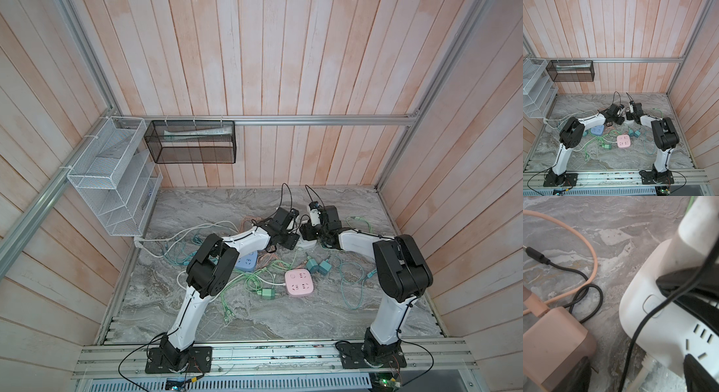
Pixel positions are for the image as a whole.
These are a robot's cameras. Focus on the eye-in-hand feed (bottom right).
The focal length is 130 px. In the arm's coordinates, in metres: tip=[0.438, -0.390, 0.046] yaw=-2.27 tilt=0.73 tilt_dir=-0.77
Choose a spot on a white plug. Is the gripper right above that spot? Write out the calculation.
White plug: at (695, 229)
Going straight down, the gripper lands at: (633, 353)
Gap right in the picture ~ 0.023 m
Gap up in the picture ~ 0.063 m
Picture right, in the arm's axes = (cos(yaw), sin(yaw)) = (cos(-2.27), sin(-2.27)) = (-0.644, -0.765)
Picture up, in the arm's axes = (-sin(yaw), cos(yaw)) = (0.765, -0.644)
Move = gap right * picture right + gap up * picture up = 0.023 * (-0.644, -0.765) + 0.063 * (0.765, -0.644) = (0.033, -0.058) m
Goal = tip + move = (0.438, -0.390) + (0.033, -0.058) = (0.471, -0.448) m
Distance to move = sqrt(0.033**2 + (-0.058)**2) = 0.067 m
Lined up (within 0.02 m)? 0.067 >= 0.02, so no
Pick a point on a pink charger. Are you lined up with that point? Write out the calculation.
Pink charger: at (551, 341)
Going straight down, the gripper lands at: (633, 353)
Gap right in the picture ~ -0.062 m
Gap up in the picture ~ 0.015 m
Picture right, in the arm's axes = (cos(yaw), sin(yaw)) = (cos(-2.27), sin(-2.27)) = (-0.644, -0.765)
Picture up, in the arm's axes = (-sin(yaw), cos(yaw)) = (0.765, -0.644)
Move = gap right * picture right + gap up * picture up = -0.062 * (-0.644, -0.765) + 0.015 * (0.765, -0.644) = (0.051, 0.038) m
Goal = tip + move = (0.438, -0.390) + (0.051, 0.038) = (0.489, -0.352) m
Distance to move = sqrt(0.051**2 + 0.038**2) = 0.064 m
Lined up (within 0.02 m)? 0.064 >= 0.02, so no
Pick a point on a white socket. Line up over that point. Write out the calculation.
White socket: at (665, 341)
Going straight down, the gripper lands at: (633, 353)
Gap right in the picture ~ 0.023 m
Gap up in the picture ~ 0.013 m
Picture right, in the arm's axes = (cos(yaw), sin(yaw)) = (cos(-2.27), sin(-2.27)) = (-0.644, -0.765)
Picture up, in the arm's axes = (-sin(yaw), cos(yaw)) = (0.765, -0.644)
Move = gap right * picture right + gap up * picture up = 0.023 * (-0.644, -0.765) + 0.013 * (0.765, -0.644) = (-0.005, -0.026) m
Goal = tip + move = (0.438, -0.390) + (-0.005, -0.026) = (0.433, -0.416) m
Distance to move = sqrt((-0.005)**2 + (-0.026)**2) = 0.026 m
Lined up before moving (within 0.02 m)? 0.026 >= 0.02, so no
